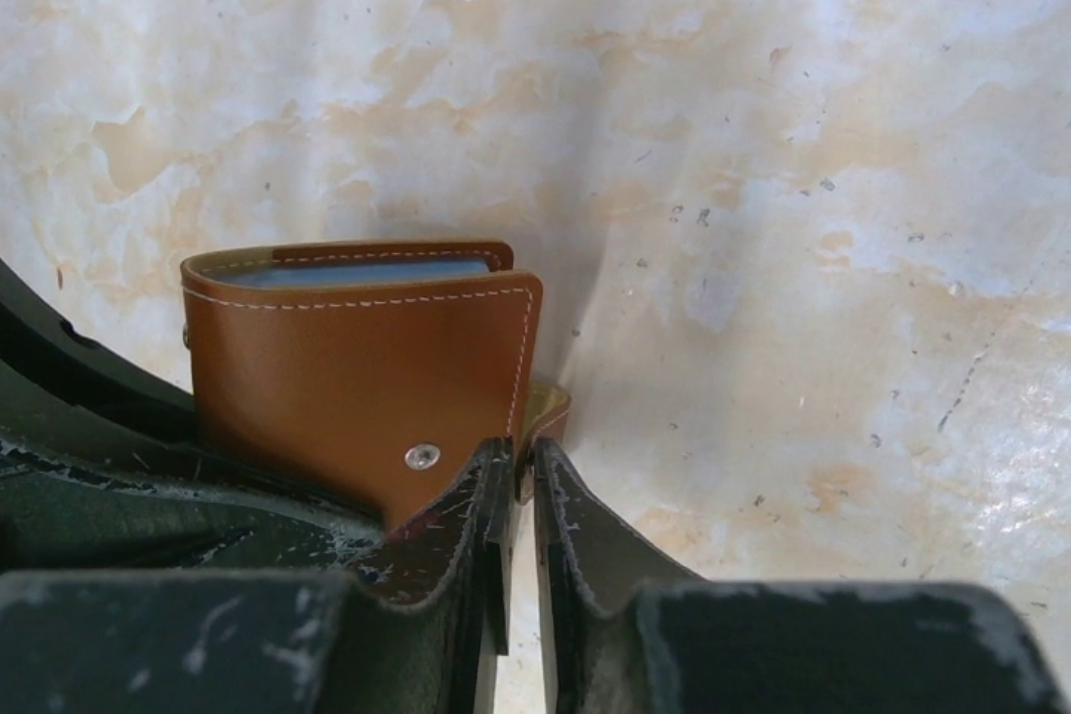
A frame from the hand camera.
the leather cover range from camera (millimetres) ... 138
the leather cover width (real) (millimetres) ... 74
